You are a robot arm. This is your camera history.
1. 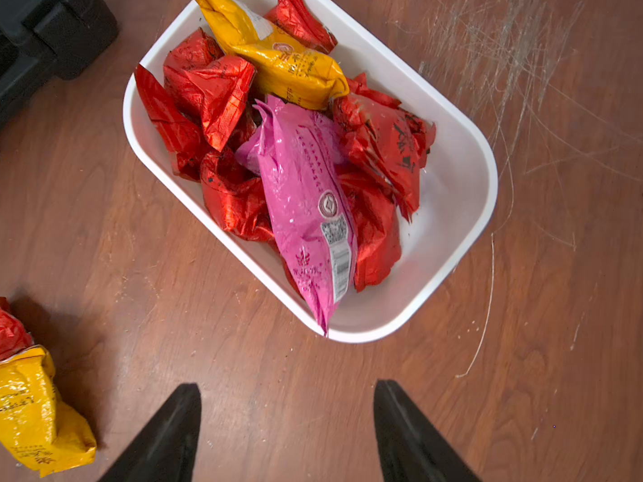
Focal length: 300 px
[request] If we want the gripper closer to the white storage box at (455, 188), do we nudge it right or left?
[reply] right
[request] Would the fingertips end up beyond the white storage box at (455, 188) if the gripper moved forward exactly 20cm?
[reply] yes
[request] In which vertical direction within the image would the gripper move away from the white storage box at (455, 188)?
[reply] down
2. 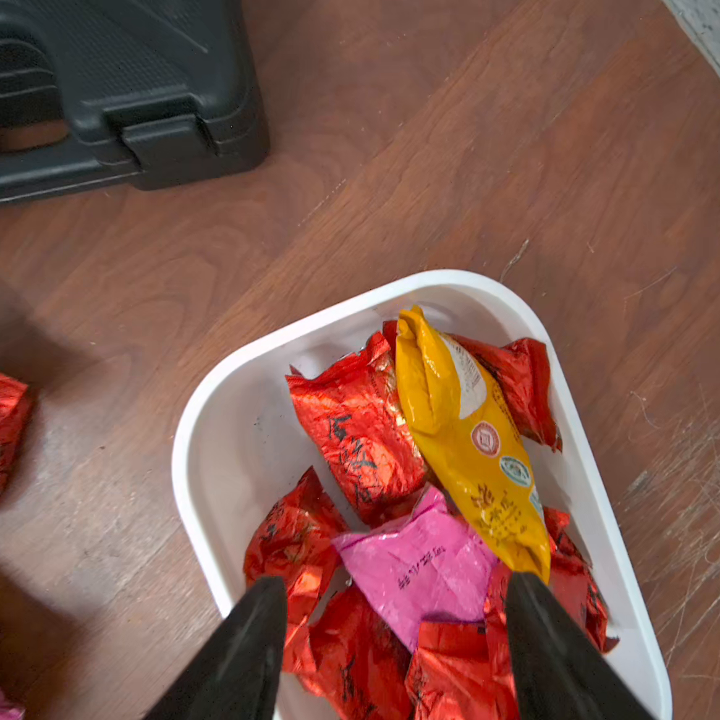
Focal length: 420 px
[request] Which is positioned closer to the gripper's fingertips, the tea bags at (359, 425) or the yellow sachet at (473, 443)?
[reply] the yellow sachet
